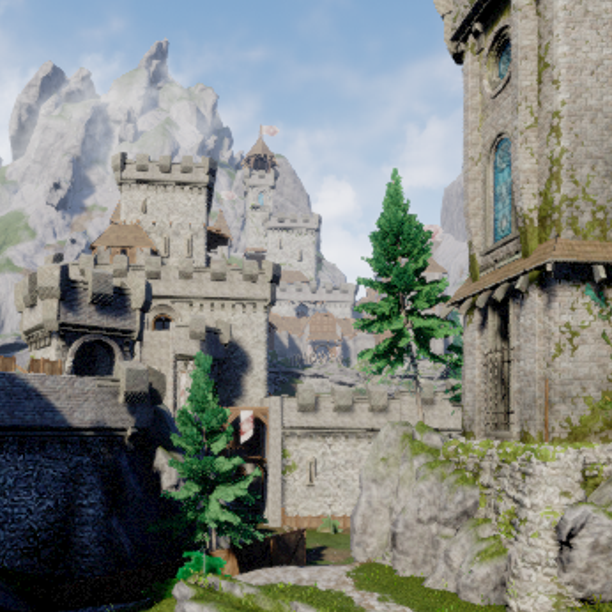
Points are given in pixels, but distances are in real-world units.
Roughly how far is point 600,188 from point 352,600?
611 inches

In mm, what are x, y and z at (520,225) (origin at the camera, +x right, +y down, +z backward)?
(7135, -2509, -21318)

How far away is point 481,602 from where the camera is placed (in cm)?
1722

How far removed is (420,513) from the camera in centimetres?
2159

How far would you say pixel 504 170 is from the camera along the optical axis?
76.7 feet

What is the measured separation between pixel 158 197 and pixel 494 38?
48.4m

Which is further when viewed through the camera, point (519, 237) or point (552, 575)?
point (519, 237)

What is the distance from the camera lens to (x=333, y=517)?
45455 mm

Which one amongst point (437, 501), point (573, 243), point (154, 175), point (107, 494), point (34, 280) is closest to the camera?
point (573, 243)

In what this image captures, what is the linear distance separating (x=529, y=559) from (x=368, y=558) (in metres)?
8.78

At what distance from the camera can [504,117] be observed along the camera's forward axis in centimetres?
2358

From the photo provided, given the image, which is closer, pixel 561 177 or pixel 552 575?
pixel 552 575

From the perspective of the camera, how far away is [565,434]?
1866cm

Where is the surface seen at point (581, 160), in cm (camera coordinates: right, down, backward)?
(857, -440, -2062)

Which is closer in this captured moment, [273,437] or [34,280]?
[34,280]

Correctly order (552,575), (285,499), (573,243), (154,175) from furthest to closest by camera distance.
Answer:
(154,175) > (285,499) > (573,243) > (552,575)

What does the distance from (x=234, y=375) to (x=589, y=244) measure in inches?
1450

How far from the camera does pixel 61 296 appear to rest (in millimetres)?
30734

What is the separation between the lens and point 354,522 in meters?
24.7

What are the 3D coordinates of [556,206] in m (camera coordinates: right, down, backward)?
(7.83, -2.96, -20.33)

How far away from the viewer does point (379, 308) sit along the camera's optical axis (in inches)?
1176

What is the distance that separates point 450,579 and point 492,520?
8.27ft

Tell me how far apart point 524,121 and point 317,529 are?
108 feet
